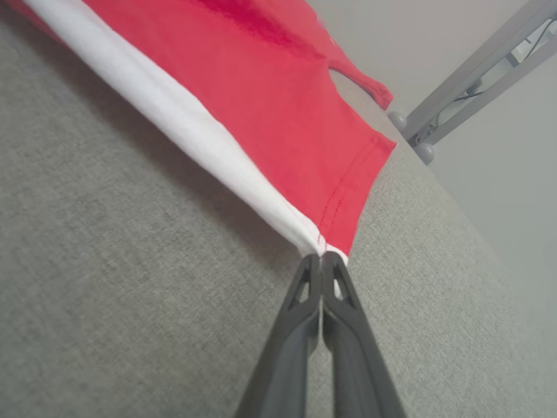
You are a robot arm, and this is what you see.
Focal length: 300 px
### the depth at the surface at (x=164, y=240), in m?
0.127

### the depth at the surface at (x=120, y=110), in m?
0.142

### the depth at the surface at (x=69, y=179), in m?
0.123

